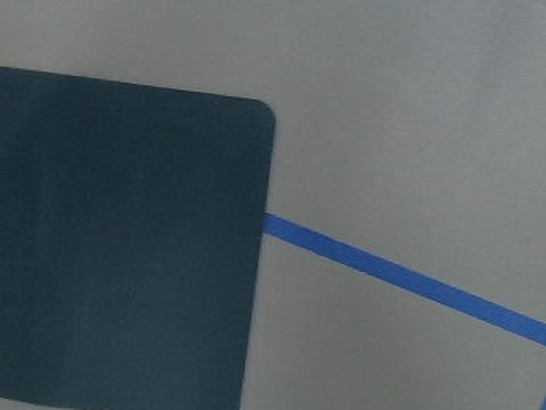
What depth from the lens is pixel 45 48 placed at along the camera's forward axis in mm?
369

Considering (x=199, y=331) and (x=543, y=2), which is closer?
(x=543, y=2)

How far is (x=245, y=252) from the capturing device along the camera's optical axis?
35.9 cm

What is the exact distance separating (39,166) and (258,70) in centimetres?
12.0

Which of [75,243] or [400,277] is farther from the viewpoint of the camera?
[75,243]

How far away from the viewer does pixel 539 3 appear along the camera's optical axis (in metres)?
0.333

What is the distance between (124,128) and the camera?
0.365 metres

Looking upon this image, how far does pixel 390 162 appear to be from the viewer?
13.65 inches

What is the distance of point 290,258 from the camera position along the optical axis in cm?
35.6

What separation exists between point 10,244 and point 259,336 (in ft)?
0.441

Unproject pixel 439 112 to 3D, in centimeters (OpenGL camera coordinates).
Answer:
(8.1, 4.5, -34.2)

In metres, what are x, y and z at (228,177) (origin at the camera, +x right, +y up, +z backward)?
(-0.021, 0.013, -0.359)

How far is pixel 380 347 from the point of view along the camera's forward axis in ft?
1.153

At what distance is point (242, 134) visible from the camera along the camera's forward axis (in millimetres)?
356

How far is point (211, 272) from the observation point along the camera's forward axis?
36.2cm

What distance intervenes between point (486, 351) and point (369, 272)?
0.070 m

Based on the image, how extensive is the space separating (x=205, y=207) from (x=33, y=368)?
0.122 meters

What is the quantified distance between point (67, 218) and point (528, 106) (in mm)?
234

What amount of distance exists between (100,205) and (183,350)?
0.274 feet

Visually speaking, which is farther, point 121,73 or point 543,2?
point 121,73

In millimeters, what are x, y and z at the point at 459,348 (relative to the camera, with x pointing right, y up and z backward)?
(92, -71, -345)
